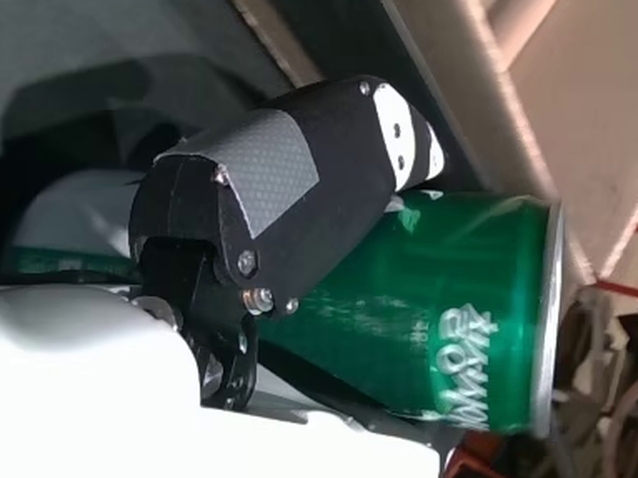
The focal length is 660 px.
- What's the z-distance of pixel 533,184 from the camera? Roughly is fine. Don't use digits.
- Nineteen centimetres
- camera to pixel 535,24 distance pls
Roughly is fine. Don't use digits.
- Thirty-two centimetres
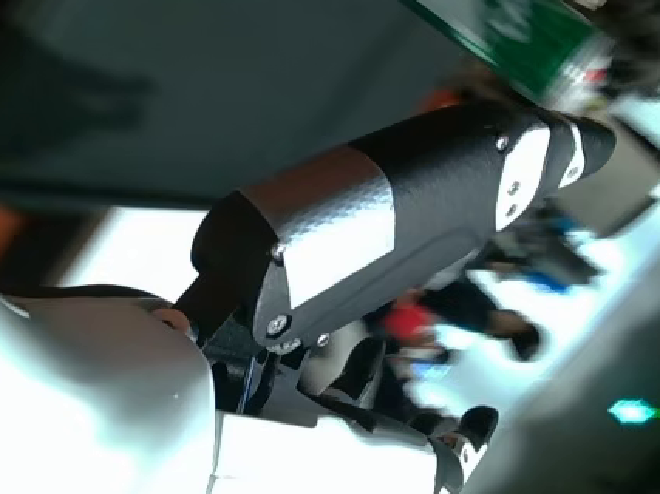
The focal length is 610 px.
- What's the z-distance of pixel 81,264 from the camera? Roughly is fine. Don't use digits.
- Thirty-one centimetres
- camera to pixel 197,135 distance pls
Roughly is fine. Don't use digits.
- Thirty-one centimetres
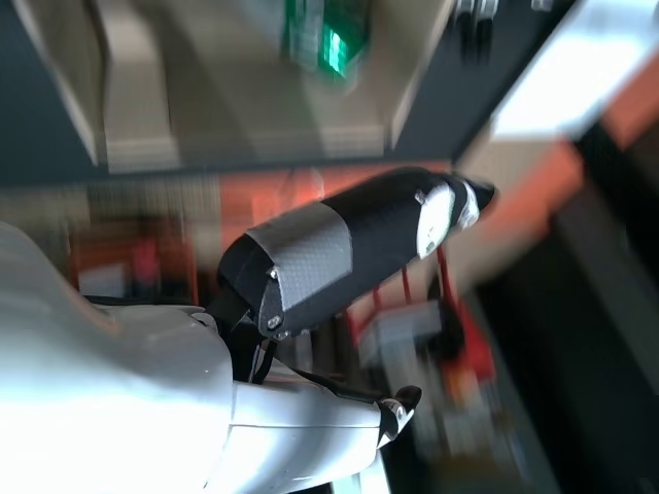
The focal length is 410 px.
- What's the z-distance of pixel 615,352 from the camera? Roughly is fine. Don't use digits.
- Two hundred twenty-three centimetres
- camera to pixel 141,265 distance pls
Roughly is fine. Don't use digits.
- One hundred fifty-six centimetres
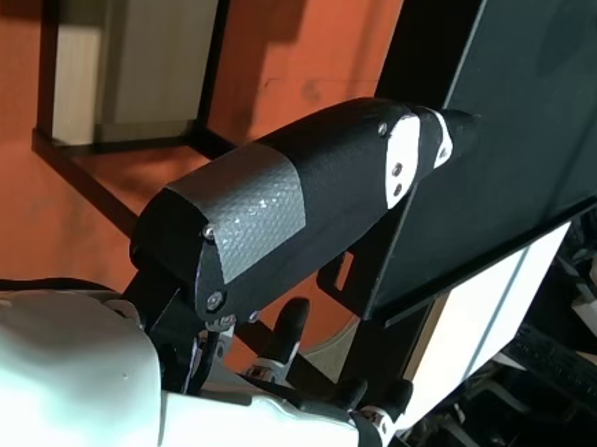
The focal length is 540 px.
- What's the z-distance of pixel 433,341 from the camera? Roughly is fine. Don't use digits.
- Forty-three centimetres
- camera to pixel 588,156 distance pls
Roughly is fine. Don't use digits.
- Forty-eight centimetres
